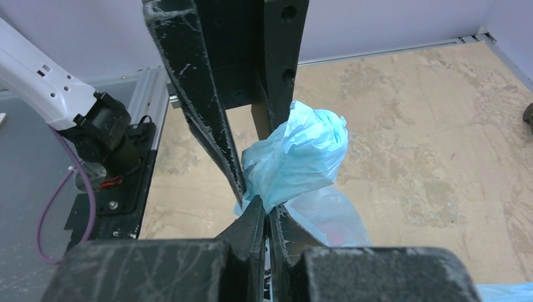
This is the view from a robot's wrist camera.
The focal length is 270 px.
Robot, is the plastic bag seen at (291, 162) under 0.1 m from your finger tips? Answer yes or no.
yes
